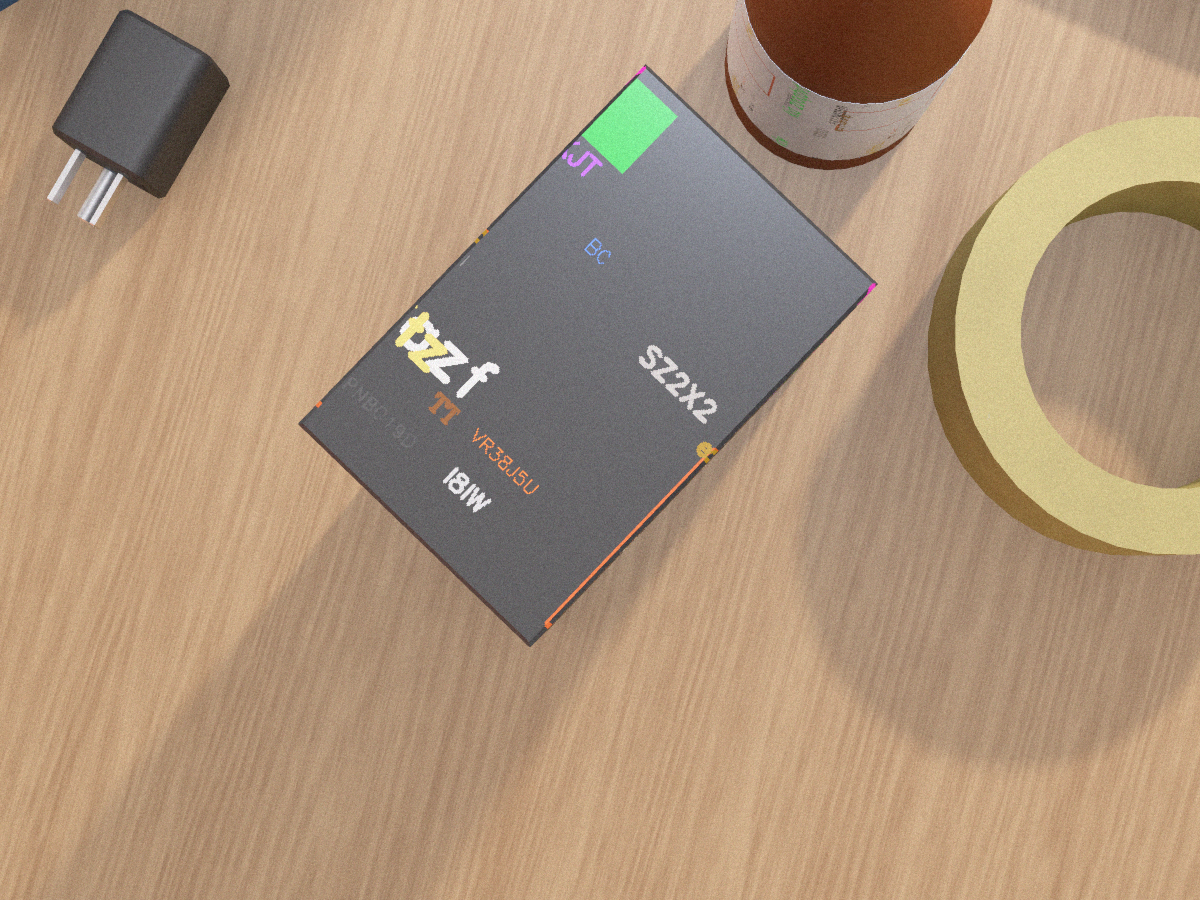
Prompt: How far is the charger at pixel x=136, y=113 from me, looking through this camera?
Response: 0.564 m

Prompt: Along the viewing direction, how far away is the box at pixel x=588, y=355?
Response: 0.433 m

Prompt: Depth to pixel x=127, y=15, please.
Response: 0.566 m

Prompt: From this vantage point, how far off is pixel x=158, y=113?
Response: 0.564 m

Prompt: How far does pixel x=329, y=145 lie from the point of view of this shot?
Response: 0.598 m

